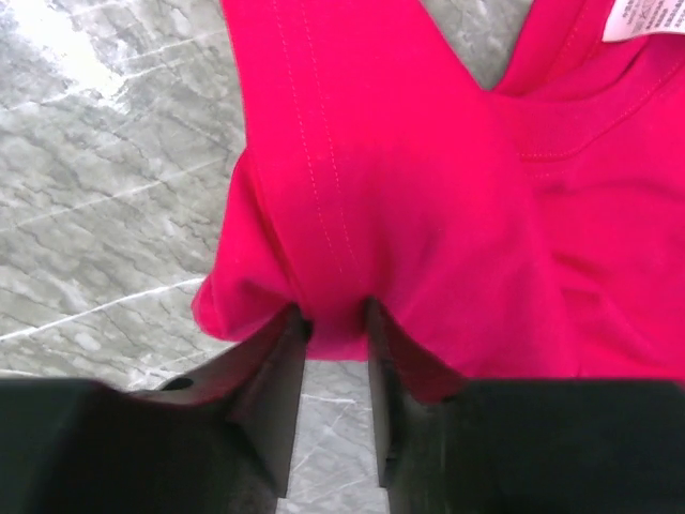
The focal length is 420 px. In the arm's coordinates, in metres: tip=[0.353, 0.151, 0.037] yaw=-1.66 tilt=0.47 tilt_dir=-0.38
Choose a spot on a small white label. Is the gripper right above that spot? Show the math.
Small white label: at (634, 18)
Spot straight below the gripper: (335, 307)
Error right in the image: about 0.100 m
Error up in the image: about 0.091 m
Image right, in the arm's axes = (cos(yaw), sin(yaw)) = (cos(-1.66), sin(-1.66)) = (-0.089, -0.996)
Image up, in the arm's axes = (-sin(yaw), cos(yaw)) = (0.996, -0.089)
Move = error right * image right + error up * image up = 0.100 * (-0.089, -0.996) + 0.091 * (0.996, -0.089) = (0.082, -0.108) m
New position = tip + move = (0.353, 0.151) + (0.082, -0.108) = (0.435, 0.043) m
Distance to move = sqrt(0.082^2 + (-0.108)^2) = 0.136 m
Lined up (within 0.02 m)? 0.136 >= 0.02, so no
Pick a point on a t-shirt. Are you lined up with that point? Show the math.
T-shirt: at (510, 216)
Spot straight below the gripper: (335, 307)
Error right in the image: about 0.063 m
Error up in the image: about 0.029 m
Image right, in the arm's axes = (cos(yaw), sin(yaw)) = (cos(-1.66), sin(-1.66)) = (-0.089, -0.996)
Image up, in the arm's axes = (-sin(yaw), cos(yaw)) = (0.996, -0.089)
Move = error right * image right + error up * image up = 0.063 * (-0.089, -0.996) + 0.029 * (0.996, -0.089) = (0.023, -0.065) m
New position = tip + move = (0.353, 0.151) + (0.023, -0.065) = (0.376, 0.086) m
Distance to move = sqrt(0.023^2 + (-0.065)^2) = 0.069 m
Lined up (within 0.02 m)? 0.069 >= 0.02, so no
